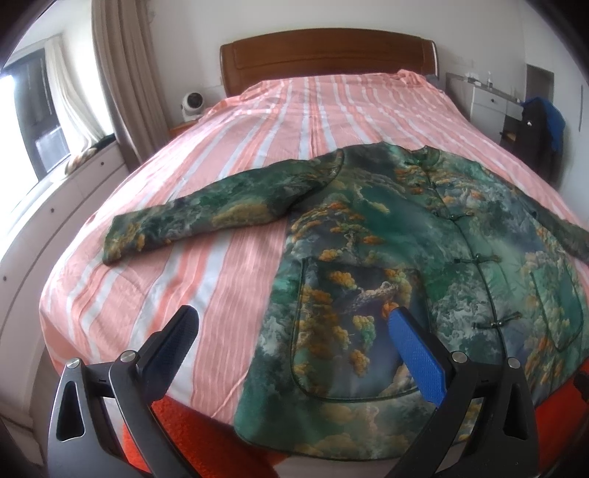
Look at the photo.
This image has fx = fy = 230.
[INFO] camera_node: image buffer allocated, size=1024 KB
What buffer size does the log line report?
1024 KB
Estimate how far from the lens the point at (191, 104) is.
1.496 m
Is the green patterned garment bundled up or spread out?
Spread out
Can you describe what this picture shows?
A green and brown patterned jacket lies on a bed with a pink and white striped cover, with black gripper fingers in the foreground.
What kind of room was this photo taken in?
A bedroom
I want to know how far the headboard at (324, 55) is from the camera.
1.216 m
